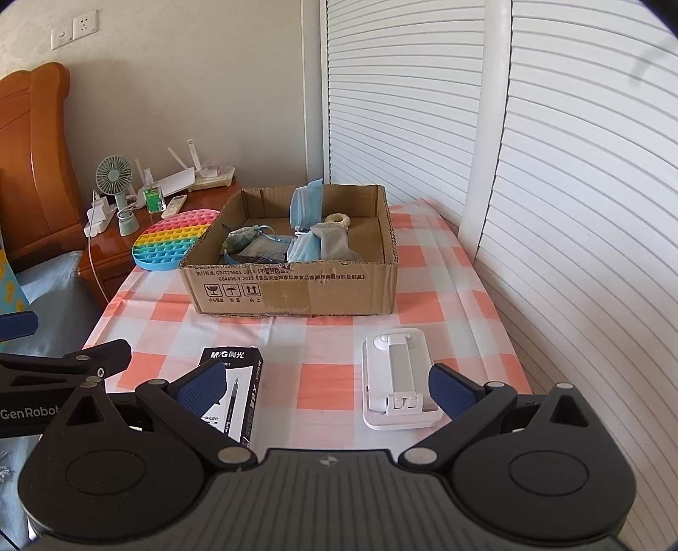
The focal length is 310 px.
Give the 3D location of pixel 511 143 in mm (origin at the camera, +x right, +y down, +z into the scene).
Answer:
(256, -205, 348)

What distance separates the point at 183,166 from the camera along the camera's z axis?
37.26 inches

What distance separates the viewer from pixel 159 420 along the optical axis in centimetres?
6.6

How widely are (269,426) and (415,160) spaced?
0.597 meters

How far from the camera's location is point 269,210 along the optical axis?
556 millimetres

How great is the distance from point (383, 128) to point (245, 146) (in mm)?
531

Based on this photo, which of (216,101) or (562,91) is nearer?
(562,91)

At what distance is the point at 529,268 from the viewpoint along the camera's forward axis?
1.267 feet

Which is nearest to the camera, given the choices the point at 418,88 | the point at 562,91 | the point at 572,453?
the point at 572,453

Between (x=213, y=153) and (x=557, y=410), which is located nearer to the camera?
(x=557, y=410)

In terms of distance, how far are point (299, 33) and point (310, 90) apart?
0.740 feet

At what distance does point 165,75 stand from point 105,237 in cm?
55.0

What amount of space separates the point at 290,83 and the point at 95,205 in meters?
0.746

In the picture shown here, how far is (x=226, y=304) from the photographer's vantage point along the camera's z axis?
374 millimetres

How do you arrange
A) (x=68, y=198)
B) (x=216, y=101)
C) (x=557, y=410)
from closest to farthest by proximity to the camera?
(x=557, y=410)
(x=68, y=198)
(x=216, y=101)

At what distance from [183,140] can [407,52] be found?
0.755 metres

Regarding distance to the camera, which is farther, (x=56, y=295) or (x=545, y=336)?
(x=56, y=295)

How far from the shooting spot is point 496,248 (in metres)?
0.443

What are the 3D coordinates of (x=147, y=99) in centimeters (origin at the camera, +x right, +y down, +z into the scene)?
(-58.0, -61.6, 75.3)

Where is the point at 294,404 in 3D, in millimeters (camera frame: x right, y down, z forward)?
(-32, 111, 292)

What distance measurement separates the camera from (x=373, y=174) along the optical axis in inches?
32.13

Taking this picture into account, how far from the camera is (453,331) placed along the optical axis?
350 mm

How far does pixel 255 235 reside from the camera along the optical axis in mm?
470
